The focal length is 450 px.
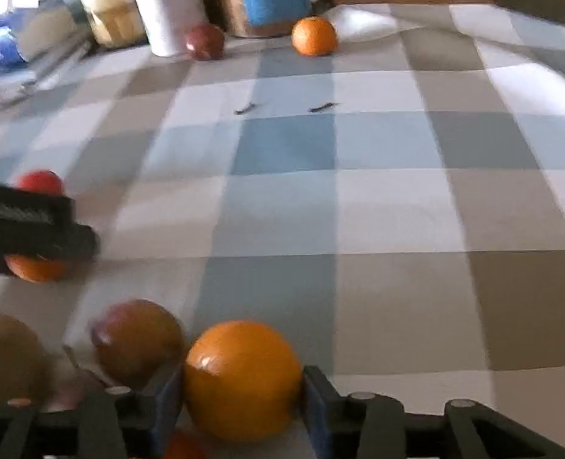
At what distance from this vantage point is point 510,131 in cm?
27.6

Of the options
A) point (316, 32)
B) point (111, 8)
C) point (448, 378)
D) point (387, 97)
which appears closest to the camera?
point (448, 378)

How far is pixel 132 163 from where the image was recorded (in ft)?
1.00

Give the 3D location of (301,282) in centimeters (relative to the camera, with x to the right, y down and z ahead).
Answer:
(0.9, 2.5, 21.1)

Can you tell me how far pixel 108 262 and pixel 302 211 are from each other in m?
0.11

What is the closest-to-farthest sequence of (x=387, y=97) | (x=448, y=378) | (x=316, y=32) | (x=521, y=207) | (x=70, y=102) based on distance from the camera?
(x=448, y=378) → (x=521, y=207) → (x=387, y=97) → (x=316, y=32) → (x=70, y=102)

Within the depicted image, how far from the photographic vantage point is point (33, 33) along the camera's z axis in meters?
0.48

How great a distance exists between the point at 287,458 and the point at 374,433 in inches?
3.65

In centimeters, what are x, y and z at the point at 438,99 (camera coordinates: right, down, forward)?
(11.5, -9.6, 31.2)

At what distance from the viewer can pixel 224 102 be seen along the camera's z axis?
34.3 cm

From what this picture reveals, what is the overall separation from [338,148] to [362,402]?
21.0 centimetres

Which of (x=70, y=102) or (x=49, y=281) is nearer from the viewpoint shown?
(x=49, y=281)

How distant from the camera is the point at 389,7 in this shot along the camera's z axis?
417 millimetres

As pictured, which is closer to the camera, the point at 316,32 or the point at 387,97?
the point at 387,97

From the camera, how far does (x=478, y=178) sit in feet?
0.81

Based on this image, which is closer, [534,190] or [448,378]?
[448,378]

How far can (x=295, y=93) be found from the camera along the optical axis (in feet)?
1.11

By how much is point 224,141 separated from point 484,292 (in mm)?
193

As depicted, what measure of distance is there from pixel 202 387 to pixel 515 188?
208 mm

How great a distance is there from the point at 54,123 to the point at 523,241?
38.8 centimetres

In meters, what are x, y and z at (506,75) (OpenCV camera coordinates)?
(0.183, -0.127, 0.325)

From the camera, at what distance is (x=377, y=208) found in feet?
0.79

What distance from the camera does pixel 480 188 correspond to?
24.1 cm
